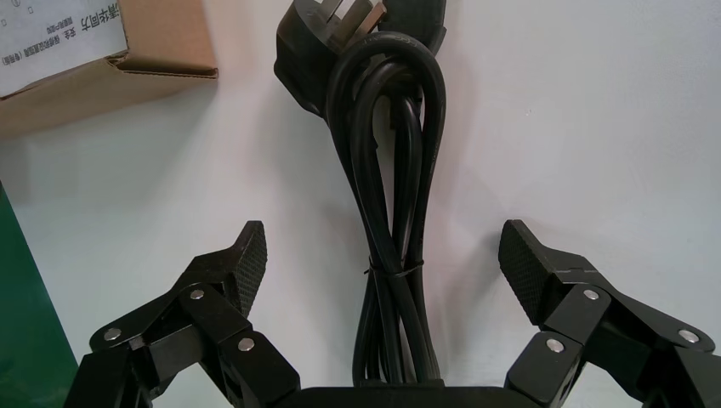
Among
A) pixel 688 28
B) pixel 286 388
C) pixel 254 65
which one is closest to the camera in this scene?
pixel 286 388

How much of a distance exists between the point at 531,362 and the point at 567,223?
9.3 centimetres

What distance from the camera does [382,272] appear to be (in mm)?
144

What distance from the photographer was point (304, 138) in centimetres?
18.0

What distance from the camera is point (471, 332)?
0.590 ft

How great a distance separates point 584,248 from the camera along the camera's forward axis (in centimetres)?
15.3

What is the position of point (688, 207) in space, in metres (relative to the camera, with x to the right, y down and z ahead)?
(0.123, 0.000, 0.138)

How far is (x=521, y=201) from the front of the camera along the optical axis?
0.156m

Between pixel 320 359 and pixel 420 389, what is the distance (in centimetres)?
15.7

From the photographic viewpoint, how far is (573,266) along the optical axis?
120 mm

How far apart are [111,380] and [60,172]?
225 mm

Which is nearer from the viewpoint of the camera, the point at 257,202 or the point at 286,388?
the point at 286,388

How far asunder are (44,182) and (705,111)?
35.8cm

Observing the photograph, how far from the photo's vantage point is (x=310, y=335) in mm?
212

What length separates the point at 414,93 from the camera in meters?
0.129

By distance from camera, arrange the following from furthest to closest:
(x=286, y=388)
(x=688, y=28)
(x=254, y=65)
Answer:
(x=254, y=65) → (x=688, y=28) → (x=286, y=388)

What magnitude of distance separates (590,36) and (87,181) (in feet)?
0.926

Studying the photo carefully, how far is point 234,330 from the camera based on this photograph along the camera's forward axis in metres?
0.091

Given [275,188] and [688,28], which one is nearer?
[688,28]

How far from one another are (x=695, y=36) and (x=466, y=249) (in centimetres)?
11.1

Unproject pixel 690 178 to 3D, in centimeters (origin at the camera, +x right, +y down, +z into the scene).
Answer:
(12.2, -1.1, 13.6)

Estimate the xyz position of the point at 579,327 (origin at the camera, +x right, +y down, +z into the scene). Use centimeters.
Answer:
(5.4, 2.9, 9.1)
